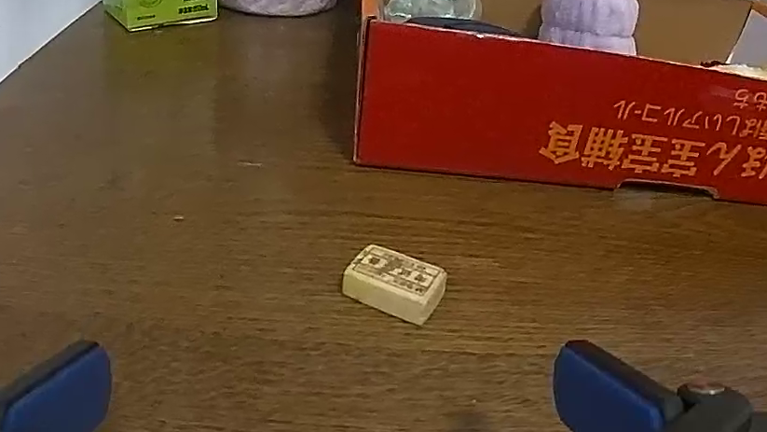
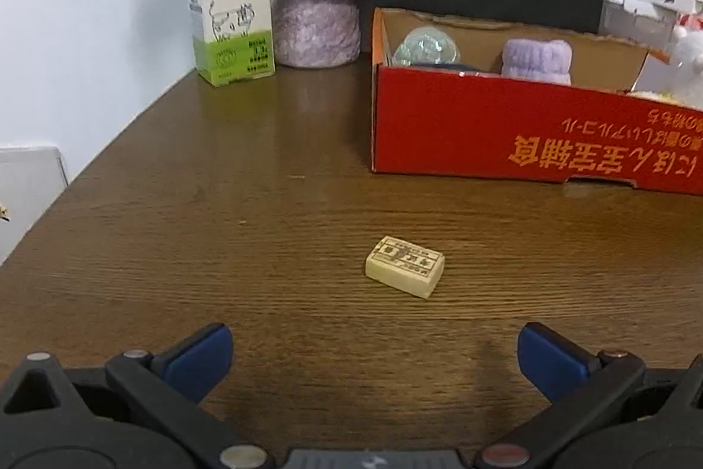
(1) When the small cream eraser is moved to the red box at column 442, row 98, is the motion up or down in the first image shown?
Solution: up
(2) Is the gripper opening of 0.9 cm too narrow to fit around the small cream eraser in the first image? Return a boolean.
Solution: true
